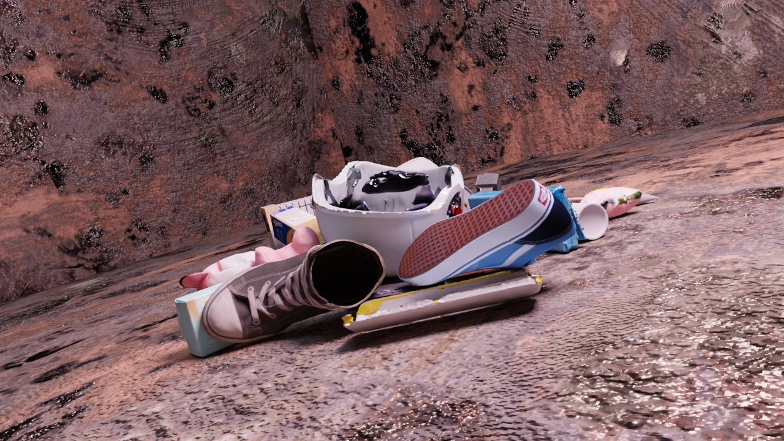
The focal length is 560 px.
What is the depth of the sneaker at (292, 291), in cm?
66.8
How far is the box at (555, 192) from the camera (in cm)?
86.1
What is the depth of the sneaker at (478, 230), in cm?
66.9
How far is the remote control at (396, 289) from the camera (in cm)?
72.9
